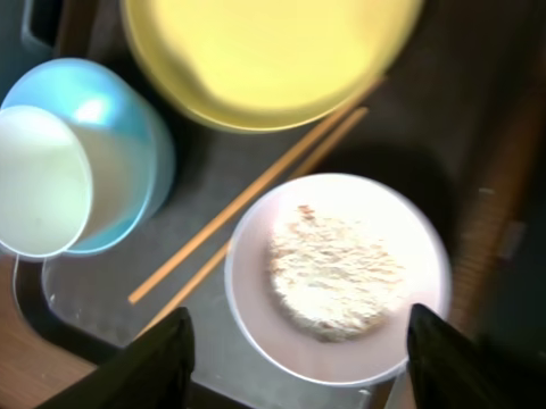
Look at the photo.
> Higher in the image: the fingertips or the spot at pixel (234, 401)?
The fingertips.
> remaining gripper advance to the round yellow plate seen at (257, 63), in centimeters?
18.5cm.
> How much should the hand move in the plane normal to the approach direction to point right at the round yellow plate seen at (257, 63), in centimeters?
2.5cm left and 5.4cm up.
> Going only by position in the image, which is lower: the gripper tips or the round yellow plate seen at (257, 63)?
The gripper tips.
